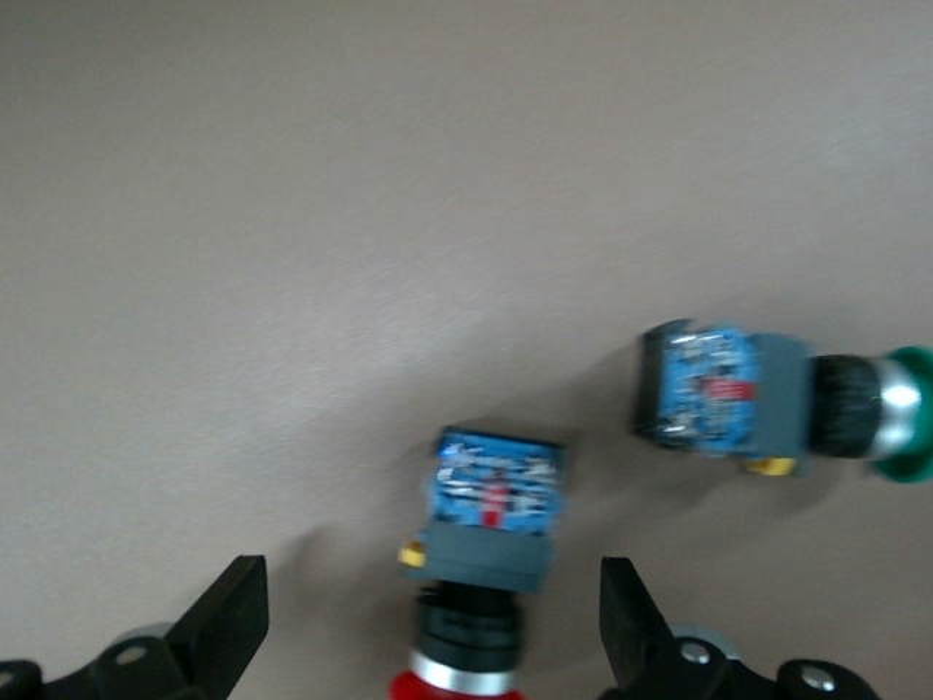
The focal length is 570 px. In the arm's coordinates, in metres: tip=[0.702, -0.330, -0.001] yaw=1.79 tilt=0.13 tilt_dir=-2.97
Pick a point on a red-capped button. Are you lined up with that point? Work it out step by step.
Red-capped button: at (490, 531)
Where the gripper would land: (435, 570)
Offset right in the picture ≈ 0.016 m
Offset up in the picture ≈ 0.015 m
Picture right, in the arm's axes = (cos(yaw), sin(yaw)) = (cos(1.79), sin(1.79)) = (-0.217, 0.976)
Picture up, in the arm's axes = (-sin(yaw), cos(yaw)) = (-0.976, -0.217)
Move = offset right · picture right + offset up · picture up = 0.016 · (-0.217, 0.976) + 0.015 · (-0.976, -0.217) = (-0.018, 0.012) m
New position = tip + move = (0.702, -0.330) + (-0.018, 0.012) = (0.684, -0.318) m
Length of the move = √((-0.018)² + 0.012²) = 0.022 m
Lined up (within 0.02 m)? 0.022 ≥ 0.02, so no
